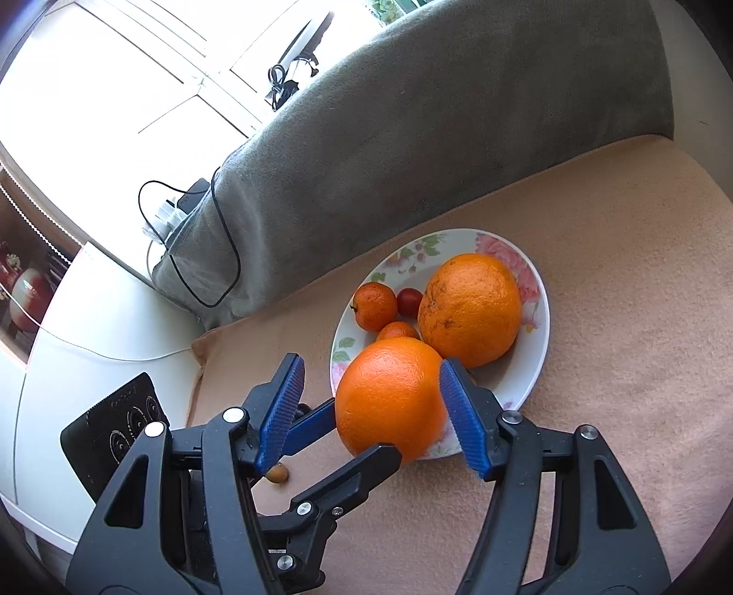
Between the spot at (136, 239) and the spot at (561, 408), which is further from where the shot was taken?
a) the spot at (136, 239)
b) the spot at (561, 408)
a)
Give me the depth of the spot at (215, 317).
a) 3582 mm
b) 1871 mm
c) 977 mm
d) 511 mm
d)
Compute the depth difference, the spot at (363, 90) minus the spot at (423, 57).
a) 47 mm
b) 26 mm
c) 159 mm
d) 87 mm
b)
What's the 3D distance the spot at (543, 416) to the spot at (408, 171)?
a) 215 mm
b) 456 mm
a)
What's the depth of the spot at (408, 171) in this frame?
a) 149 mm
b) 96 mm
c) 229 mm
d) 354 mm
c)
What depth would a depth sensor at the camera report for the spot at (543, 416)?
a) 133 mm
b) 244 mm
a)
